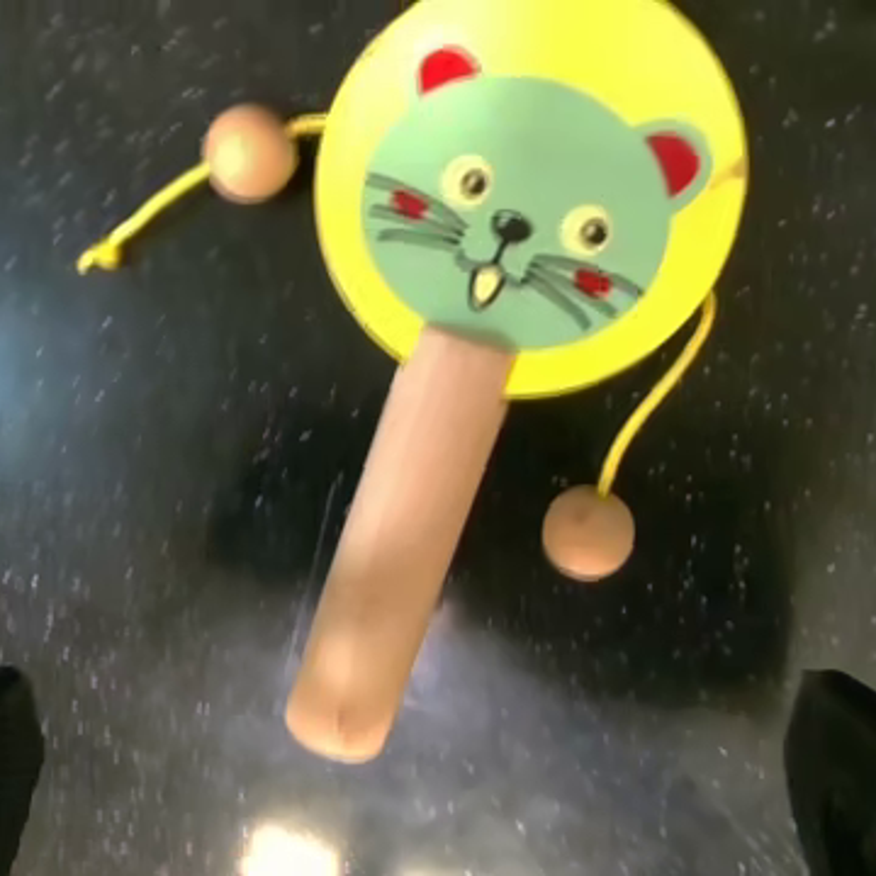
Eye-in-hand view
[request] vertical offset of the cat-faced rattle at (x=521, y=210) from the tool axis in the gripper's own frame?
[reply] 0.054 meters up
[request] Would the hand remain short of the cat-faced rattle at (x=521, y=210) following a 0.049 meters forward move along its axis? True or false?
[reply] false
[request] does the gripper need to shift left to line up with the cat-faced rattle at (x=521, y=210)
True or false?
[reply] false
